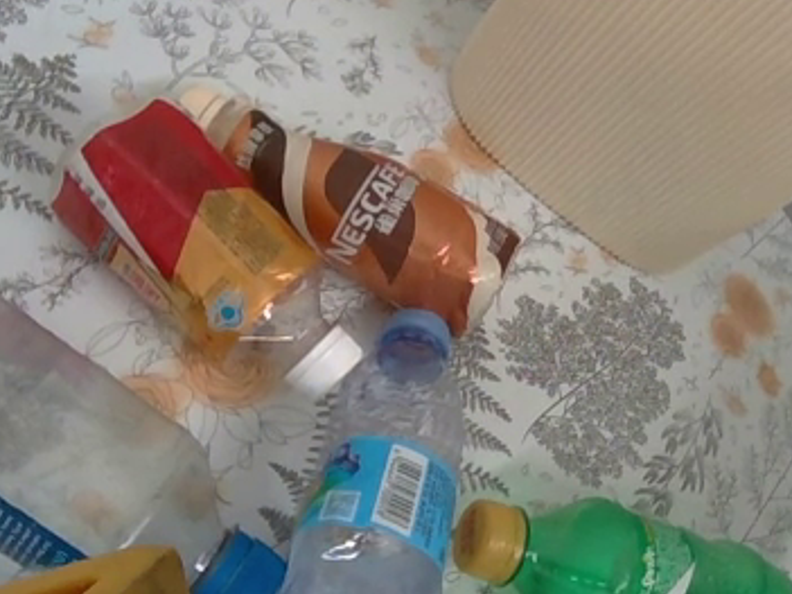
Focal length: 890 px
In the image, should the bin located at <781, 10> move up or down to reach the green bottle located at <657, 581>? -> Down
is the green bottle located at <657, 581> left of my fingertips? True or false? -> False
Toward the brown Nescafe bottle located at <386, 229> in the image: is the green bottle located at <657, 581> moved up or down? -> Up
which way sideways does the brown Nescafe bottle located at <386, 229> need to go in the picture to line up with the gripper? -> Right
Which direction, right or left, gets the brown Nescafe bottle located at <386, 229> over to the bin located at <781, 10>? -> Right
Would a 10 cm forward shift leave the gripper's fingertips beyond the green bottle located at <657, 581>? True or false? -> False
